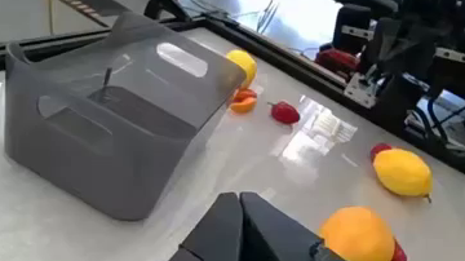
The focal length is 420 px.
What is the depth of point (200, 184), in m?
0.369
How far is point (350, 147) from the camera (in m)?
0.567
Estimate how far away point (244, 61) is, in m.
0.566
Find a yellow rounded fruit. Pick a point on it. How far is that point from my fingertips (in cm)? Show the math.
Where the fingertips would meet: at (237, 218), depth ≈ 11.0 cm
Yellow rounded fruit: at (403, 171), depth ≈ 49.0 cm
Ahead = object depth − fingertip depth = 49.0 − 11.0 = 38.0 cm
Right of the fingertips ≈ 23.1 cm
Down from the fingertips ≈ 1.2 cm
Total distance = √(ahead² + right² + down²) = √(38.0² + 23.1² + 1.2²) = 44.5 cm
